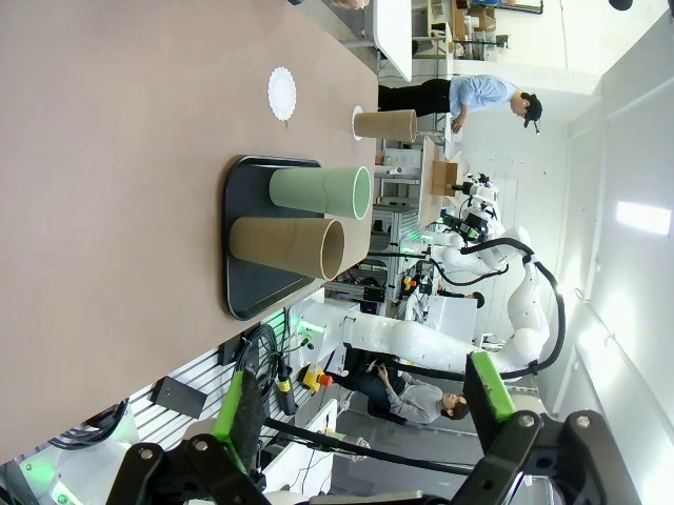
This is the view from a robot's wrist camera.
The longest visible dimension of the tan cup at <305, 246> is 17.1 centimetres.
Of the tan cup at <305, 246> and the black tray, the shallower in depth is the tan cup.
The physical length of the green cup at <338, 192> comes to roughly 17.2 centimetres.
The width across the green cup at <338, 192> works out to 7.0 centimetres.
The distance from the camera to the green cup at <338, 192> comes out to 58.1 centimetres.
